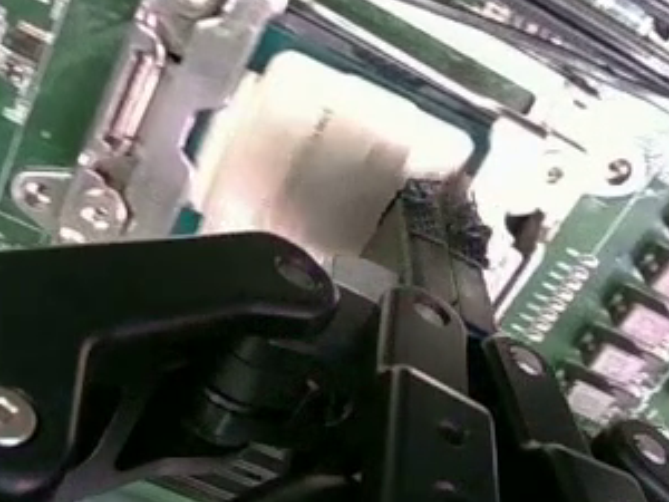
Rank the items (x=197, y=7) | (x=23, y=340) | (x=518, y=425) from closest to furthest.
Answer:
(x=23, y=340) → (x=518, y=425) → (x=197, y=7)

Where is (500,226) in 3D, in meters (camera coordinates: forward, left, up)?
(0.164, -0.031, 0.004)

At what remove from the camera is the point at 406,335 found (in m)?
0.11

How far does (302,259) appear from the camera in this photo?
117 millimetres

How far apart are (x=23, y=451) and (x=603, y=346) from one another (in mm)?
131

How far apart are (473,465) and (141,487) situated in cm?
13.1

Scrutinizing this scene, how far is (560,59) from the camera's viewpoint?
0.504ft

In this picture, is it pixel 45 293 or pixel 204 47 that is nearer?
pixel 45 293

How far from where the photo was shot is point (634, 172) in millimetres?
164

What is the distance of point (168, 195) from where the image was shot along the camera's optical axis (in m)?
0.16

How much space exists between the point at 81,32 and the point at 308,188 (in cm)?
4.8

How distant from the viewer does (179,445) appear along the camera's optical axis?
0.342 feet

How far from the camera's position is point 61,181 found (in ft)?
0.55

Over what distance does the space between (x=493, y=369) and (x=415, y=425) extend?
3.3 cm

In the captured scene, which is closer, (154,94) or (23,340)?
(23,340)

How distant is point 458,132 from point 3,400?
0.10 m

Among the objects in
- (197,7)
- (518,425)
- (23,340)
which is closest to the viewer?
(23,340)

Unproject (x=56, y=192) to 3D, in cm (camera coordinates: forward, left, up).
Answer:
(17.0, 5.2, 1.1)

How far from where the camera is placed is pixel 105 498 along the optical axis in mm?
199

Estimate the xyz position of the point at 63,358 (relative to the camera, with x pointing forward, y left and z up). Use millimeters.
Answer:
(80, 24, -10)

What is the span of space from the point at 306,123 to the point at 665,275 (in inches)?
2.88

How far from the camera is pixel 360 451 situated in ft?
0.30

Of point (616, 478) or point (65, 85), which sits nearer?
point (616, 478)
